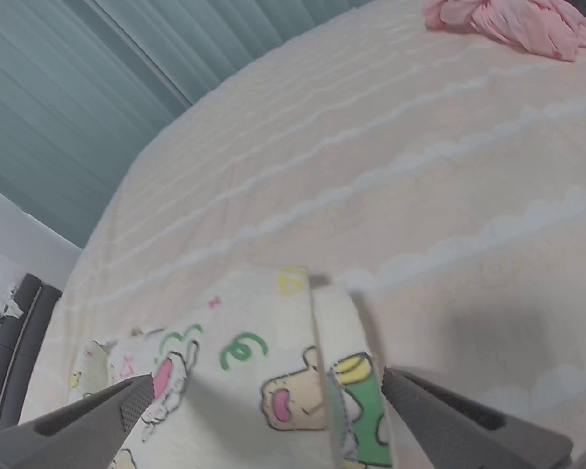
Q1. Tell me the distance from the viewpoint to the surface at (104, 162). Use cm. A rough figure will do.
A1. About 126 cm

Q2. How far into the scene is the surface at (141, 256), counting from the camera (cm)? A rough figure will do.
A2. About 31 cm

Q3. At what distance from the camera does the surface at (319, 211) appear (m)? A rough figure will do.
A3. About 0.18 m

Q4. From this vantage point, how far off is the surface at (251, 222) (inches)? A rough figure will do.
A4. About 9 in

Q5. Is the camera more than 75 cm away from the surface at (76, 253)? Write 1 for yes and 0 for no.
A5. 1

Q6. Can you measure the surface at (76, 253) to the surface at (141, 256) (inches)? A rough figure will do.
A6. About 82 in

